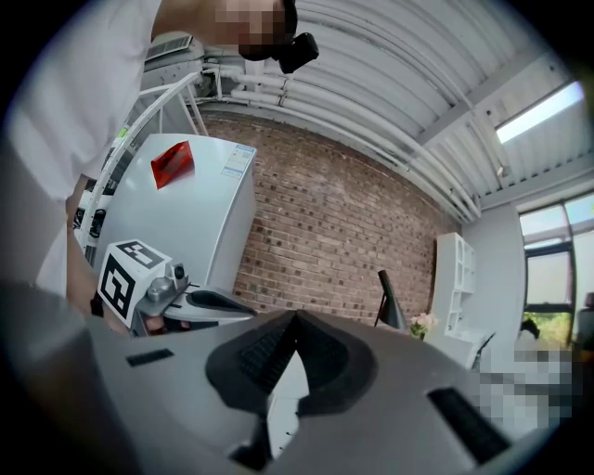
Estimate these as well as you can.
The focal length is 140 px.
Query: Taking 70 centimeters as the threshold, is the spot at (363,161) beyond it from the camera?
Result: yep
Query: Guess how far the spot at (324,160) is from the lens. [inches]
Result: About 48.4 inches.
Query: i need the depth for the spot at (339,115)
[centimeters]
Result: Roughly 102.5 centimeters from the viewpoint.
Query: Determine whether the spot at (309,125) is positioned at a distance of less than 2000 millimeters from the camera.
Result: yep
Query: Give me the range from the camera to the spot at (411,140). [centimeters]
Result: 98.1 centimeters, roughly.
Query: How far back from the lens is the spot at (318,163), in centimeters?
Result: Looks like 120.8 centimeters.
